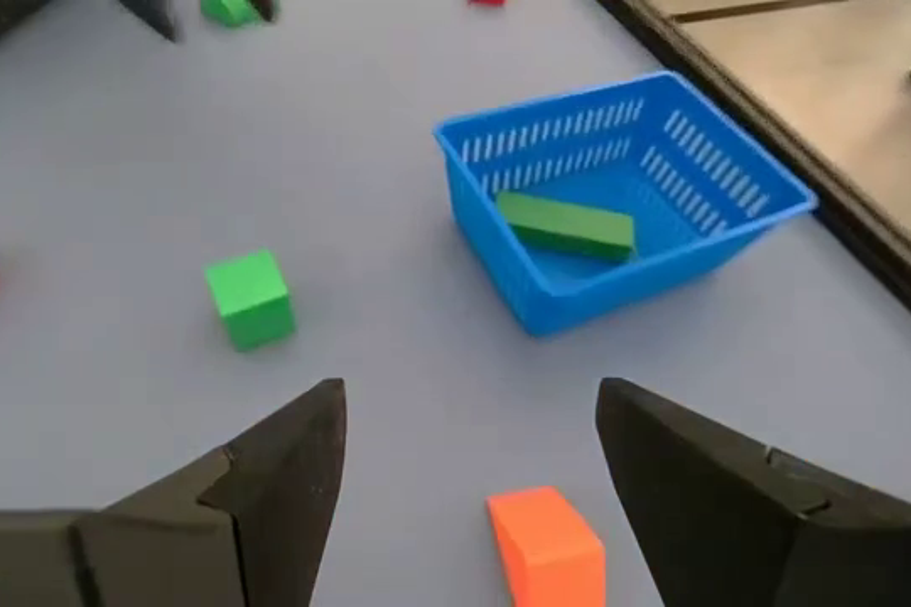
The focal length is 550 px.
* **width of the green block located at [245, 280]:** 30 millimetres
